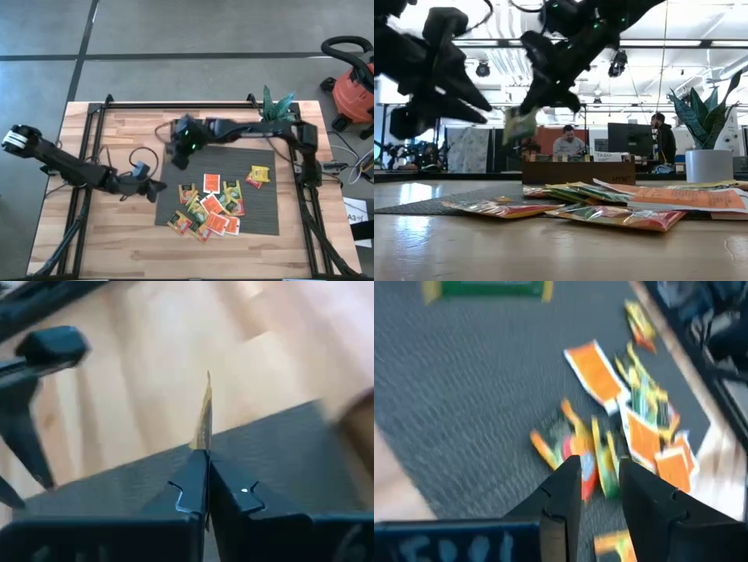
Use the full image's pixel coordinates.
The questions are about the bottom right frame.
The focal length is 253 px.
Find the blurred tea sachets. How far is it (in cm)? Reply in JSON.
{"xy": [598, 375], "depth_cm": 29.9}
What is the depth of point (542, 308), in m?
0.281
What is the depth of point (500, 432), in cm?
19.4
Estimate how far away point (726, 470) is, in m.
0.474
